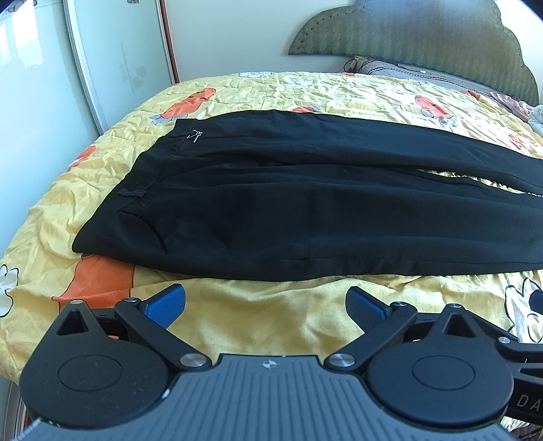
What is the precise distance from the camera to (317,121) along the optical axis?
0.396 metres

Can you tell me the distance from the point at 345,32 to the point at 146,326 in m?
1.612

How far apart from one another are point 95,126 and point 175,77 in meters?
0.800

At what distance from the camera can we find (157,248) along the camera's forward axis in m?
0.211

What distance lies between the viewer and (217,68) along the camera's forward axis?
135.1cm

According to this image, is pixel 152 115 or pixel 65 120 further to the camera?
pixel 65 120

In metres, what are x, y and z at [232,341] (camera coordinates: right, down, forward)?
(-0.024, 0.076, 0.157)

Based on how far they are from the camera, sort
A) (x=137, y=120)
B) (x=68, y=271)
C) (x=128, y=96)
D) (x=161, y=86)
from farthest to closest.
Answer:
(x=161, y=86) → (x=128, y=96) → (x=137, y=120) → (x=68, y=271)

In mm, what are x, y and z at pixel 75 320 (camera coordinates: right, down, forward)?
(-75, 36, 72)

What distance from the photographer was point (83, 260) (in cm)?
21.1

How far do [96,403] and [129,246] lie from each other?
0.192 metres

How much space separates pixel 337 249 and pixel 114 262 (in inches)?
7.86

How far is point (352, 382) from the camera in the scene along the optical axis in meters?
0.051

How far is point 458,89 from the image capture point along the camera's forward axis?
0.810 m

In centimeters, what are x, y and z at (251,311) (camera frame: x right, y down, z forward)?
(-1.1, 5.7, 16.5)

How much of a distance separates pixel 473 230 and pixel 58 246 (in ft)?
1.514

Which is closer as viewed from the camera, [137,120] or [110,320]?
[110,320]

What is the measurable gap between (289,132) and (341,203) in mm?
185

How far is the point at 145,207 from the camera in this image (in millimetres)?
245

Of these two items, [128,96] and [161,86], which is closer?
[128,96]

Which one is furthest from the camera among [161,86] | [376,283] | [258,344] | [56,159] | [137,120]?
[161,86]

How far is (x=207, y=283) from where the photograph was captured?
0.174m

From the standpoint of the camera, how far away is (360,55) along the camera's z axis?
1.173 metres
